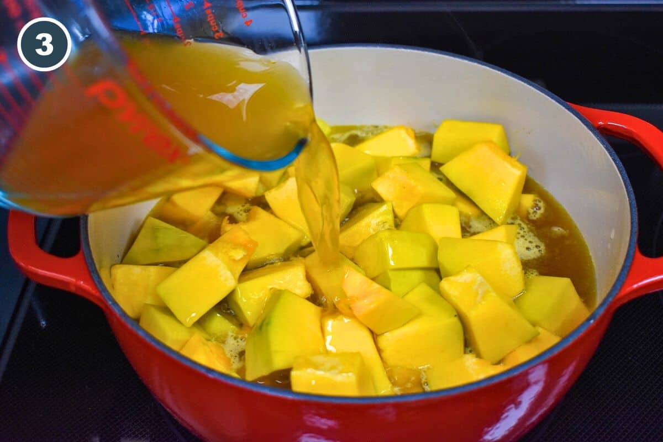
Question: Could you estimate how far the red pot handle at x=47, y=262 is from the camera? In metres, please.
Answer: 0.499 metres

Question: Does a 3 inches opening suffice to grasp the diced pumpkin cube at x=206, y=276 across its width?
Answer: yes

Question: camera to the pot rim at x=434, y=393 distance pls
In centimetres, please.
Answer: 42.9 centimetres

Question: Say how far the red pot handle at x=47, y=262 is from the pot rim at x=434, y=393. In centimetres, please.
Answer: 20.4 centimetres

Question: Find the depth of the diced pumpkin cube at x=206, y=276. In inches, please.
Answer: 21.5 inches

